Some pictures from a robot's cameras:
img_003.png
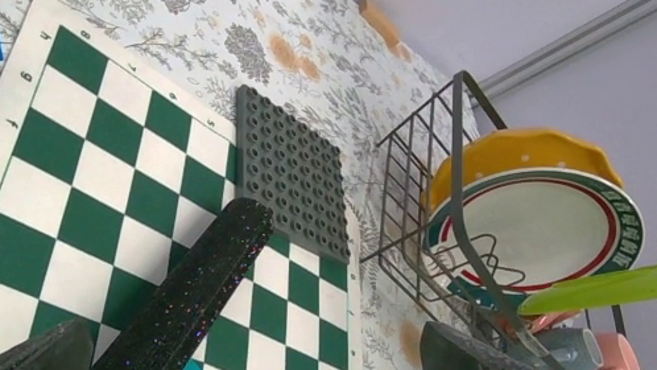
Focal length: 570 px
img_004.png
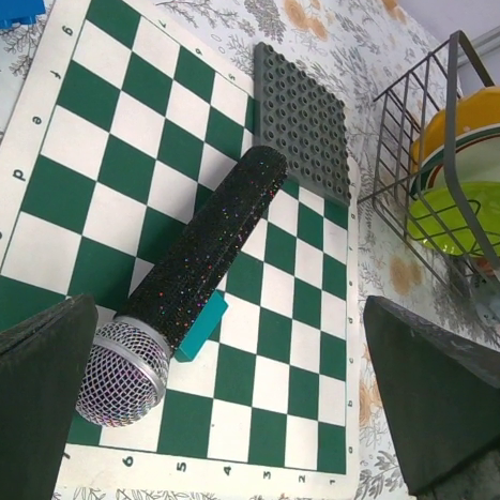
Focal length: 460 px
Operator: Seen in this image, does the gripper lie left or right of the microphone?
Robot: right
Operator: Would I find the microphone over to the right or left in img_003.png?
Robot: left
